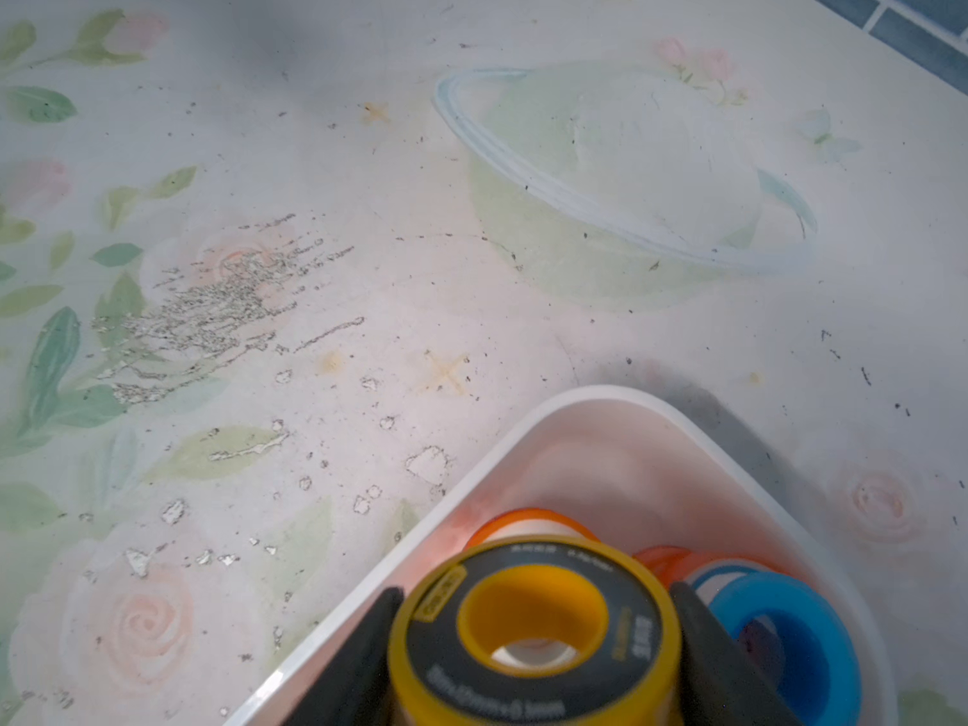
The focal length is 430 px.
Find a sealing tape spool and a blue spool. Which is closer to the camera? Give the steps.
Sealing tape spool: pixel (559, 588), depth ≈ 8.2 cm
Blue spool: pixel (751, 602), depth ≈ 15.0 cm
Comparison: 8.2 < 15.0
Answer: sealing tape spool
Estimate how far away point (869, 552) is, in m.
0.230
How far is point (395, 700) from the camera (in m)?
0.064
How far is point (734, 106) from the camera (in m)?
0.329
